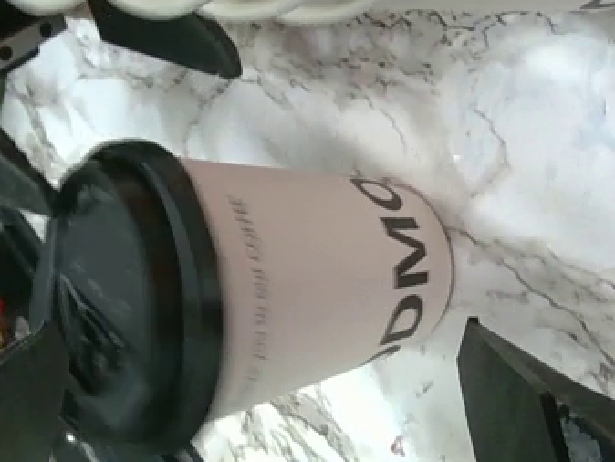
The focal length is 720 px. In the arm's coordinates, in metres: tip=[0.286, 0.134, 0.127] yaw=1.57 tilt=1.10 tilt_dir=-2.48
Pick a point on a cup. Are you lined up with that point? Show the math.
Cup: at (214, 287)
Spot straight below the gripper: (552, 294)
Gap right in the picture ≈ -0.025 m
Gap up in the picture ≈ 0.010 m
Picture right, in the arm's axes = (cos(yaw), sin(yaw)) = (cos(1.57), sin(1.57)) = (0.001, 1.000)
Picture up, in the arm's axes = (-sin(yaw), cos(yaw)) = (-1.000, 0.001)
Move = gap right * picture right + gap up * picture up = -0.025 * (0.001, 1.000) + 0.010 * (-1.000, 0.001) = (-0.010, -0.025) m
Goal = tip + move = (0.286, 0.134) + (-0.010, -0.025) = (0.276, 0.109) m
Distance to move = sqrt((-0.010)^2 + (-0.025)^2) = 0.027 m
Lined up (within 0.02 m)? 0.027 >= 0.02, so no
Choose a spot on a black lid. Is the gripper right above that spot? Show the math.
Black lid: at (132, 291)
Spot straight below the gripper: (552, 294)
Gap right in the picture ≈ -0.042 m
Gap up in the picture ≈ 0.009 m
Picture right, in the arm's axes = (cos(yaw), sin(yaw)) = (cos(1.57), sin(1.57)) = (0.001, 1.000)
Picture up, in the arm's axes = (-sin(yaw), cos(yaw)) = (-1.000, 0.001)
Move = gap right * picture right + gap up * picture up = -0.042 * (0.001, 1.000) + 0.009 * (-1.000, 0.001) = (-0.009, -0.042) m
Goal = tip + move = (0.286, 0.134) + (-0.009, -0.042) = (0.277, 0.092) m
Distance to move = sqrt((-0.009)^2 + (-0.042)^2) = 0.043 m
Lined up (within 0.02 m)? 0.043 >= 0.02, so no
